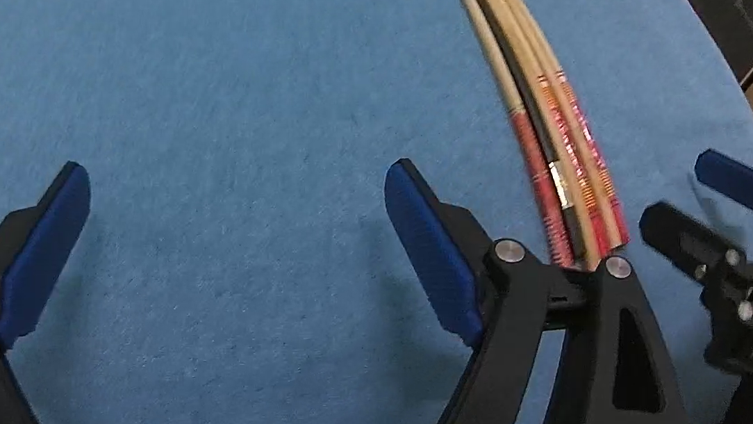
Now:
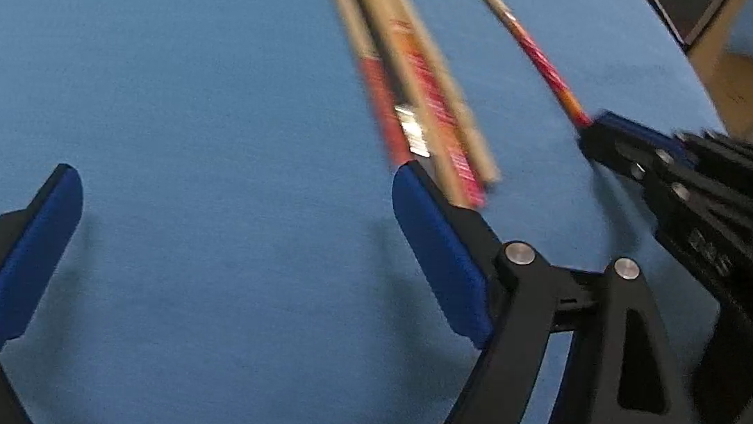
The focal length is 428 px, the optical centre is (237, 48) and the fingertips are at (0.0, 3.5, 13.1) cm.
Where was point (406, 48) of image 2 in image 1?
[550, 102]
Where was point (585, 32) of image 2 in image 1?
[672, 86]
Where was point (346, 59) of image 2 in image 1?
[495, 110]
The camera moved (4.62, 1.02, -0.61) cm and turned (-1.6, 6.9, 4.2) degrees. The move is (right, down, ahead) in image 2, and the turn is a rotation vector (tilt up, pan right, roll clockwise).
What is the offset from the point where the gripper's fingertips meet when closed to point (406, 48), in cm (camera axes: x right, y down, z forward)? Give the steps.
Match in image 1: (550, 102)
Lens distortion: too large to triangulate
Estimated depth ≈ 17.0 cm
Right of the camera ≈ 7.1 cm
Down from the camera ≈ 0.0 cm
From the fingertips = (right, down, depth) - fingertips = (7.1, 0.0, 17.0) - (0.0, 3.5, 13.1) = (7.1, -3.5, 3.9) cm
If I closed now, would that point be between the fingertips? no
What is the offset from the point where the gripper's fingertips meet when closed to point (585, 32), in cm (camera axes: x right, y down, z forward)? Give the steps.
Match in image 1: (672, 86)
Lens distortion: too large to triangulate
Estimated depth ≈ 19.2 cm
Right of the camera ≈ 20.8 cm
Down from the camera ≈ -1.0 cm
From the fingertips = (right, down, depth) - fingertips = (20.8, -1.0, 19.2) - (0.0, 3.5, 13.1) = (20.8, -4.5, 6.1) cm
If I closed now, would that point be between the fingertips? no
